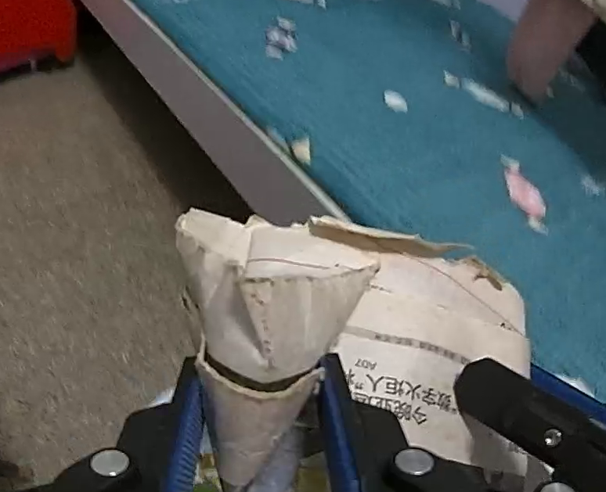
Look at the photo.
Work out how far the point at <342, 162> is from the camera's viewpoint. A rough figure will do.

Around 61 cm

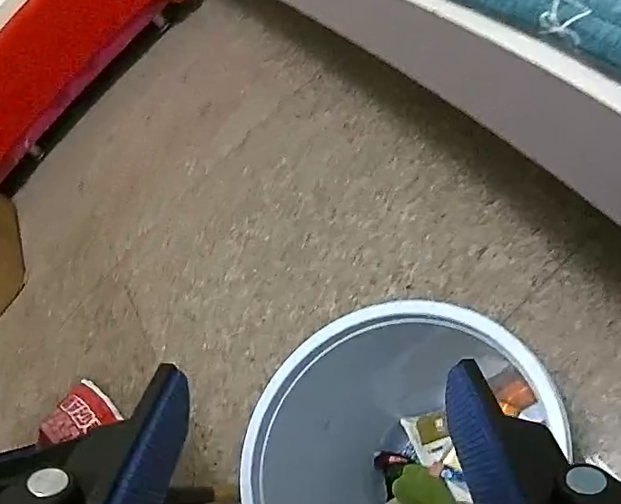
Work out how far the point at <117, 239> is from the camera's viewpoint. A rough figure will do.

Around 108 cm

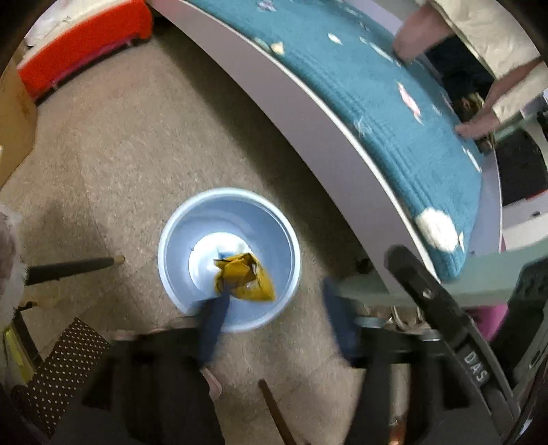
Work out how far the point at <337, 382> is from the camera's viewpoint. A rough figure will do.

Around 60 cm

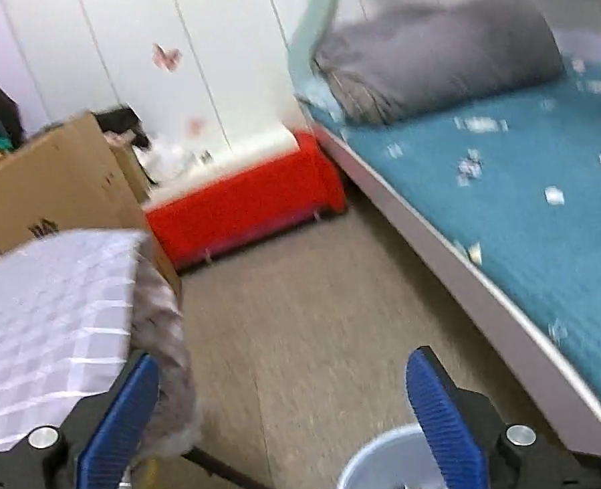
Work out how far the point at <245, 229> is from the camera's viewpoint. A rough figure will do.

Around 169 cm

